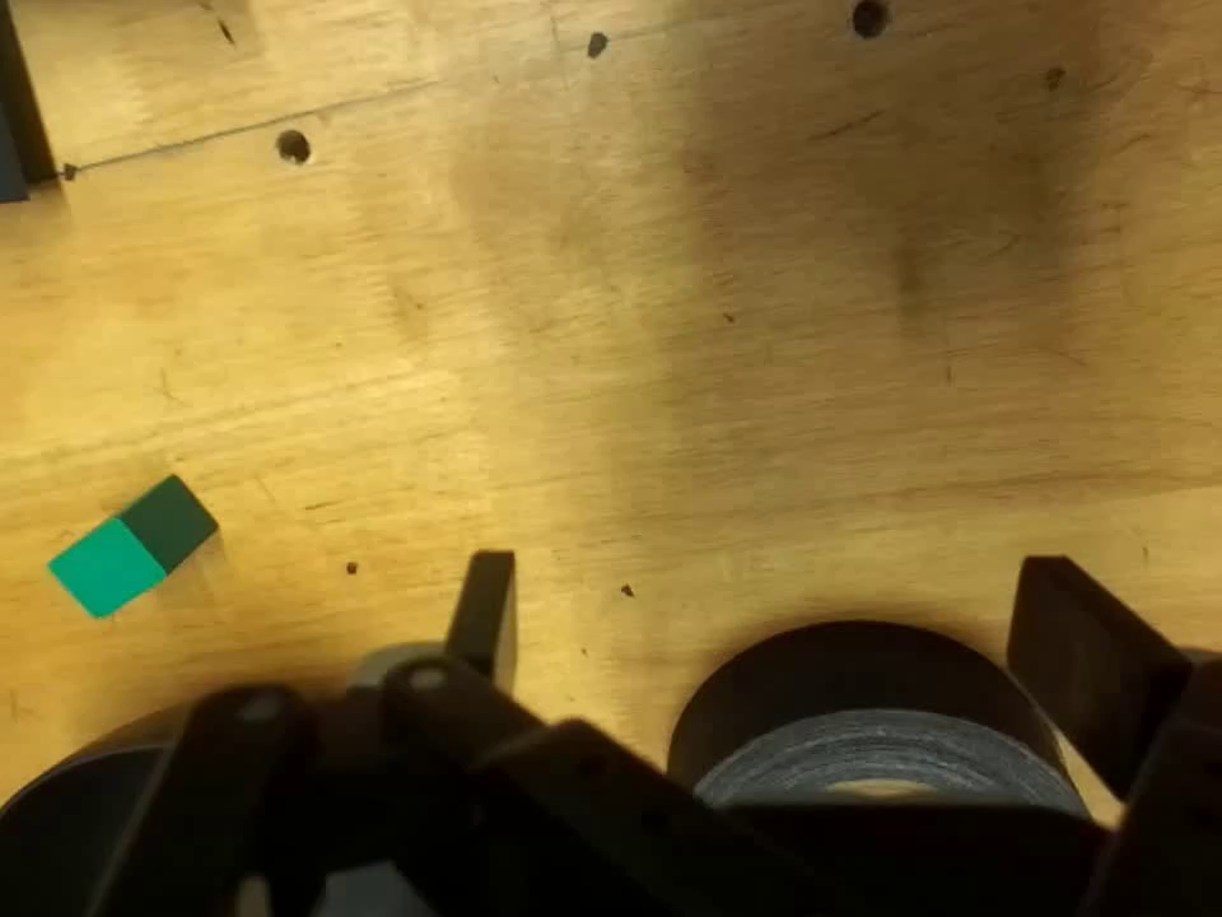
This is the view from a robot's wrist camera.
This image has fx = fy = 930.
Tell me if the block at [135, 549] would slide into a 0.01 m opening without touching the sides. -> no
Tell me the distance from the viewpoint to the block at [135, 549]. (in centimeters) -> Estimated at 28.0 cm.
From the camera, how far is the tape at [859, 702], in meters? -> Maybe 0.261 m.
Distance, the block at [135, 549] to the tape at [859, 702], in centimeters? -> Around 21.7 cm, point to point.
